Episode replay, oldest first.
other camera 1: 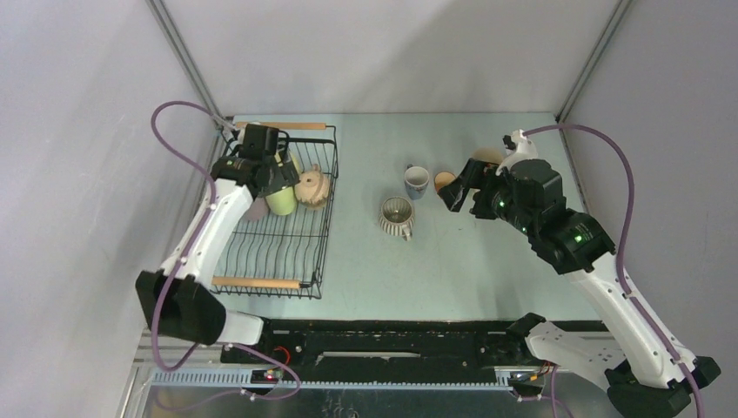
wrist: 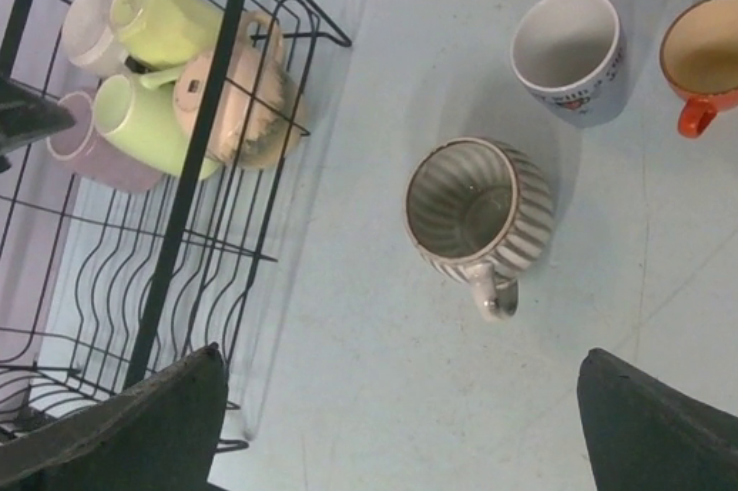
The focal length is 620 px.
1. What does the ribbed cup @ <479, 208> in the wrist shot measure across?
10.5 cm
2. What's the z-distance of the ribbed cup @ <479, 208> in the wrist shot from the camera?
47.8 cm
